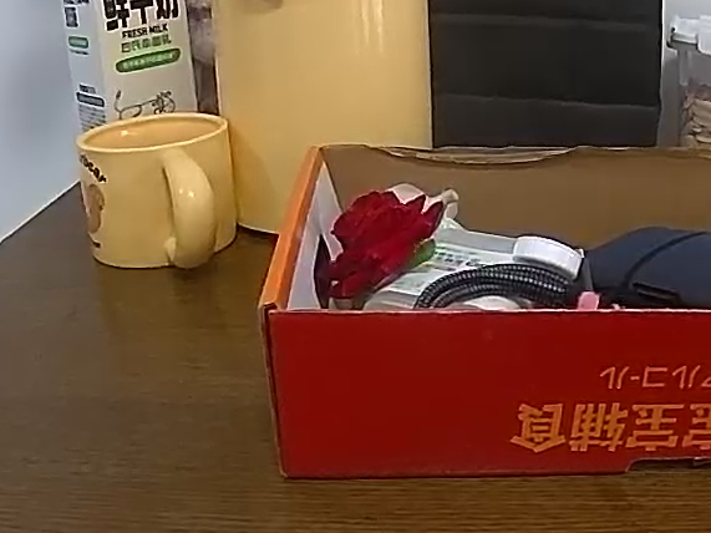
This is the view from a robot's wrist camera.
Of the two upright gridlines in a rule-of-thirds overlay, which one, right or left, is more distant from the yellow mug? Right.
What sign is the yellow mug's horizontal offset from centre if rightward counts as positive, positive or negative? Negative.
